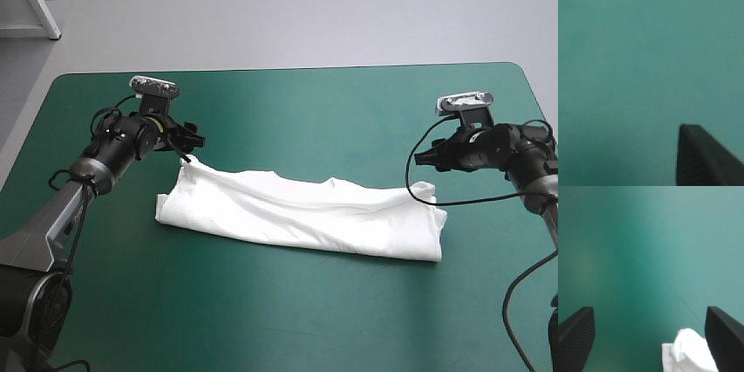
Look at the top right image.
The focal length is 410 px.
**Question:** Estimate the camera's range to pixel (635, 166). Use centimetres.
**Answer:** 24.6 centimetres

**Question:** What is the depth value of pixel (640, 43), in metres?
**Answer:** 0.255 metres

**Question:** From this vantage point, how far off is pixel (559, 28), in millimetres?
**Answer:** 248 millimetres

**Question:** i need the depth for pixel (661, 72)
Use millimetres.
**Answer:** 255 millimetres

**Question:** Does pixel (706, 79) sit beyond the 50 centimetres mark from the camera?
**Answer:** no

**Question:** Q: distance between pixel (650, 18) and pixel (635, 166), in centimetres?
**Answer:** 8.9 centimetres

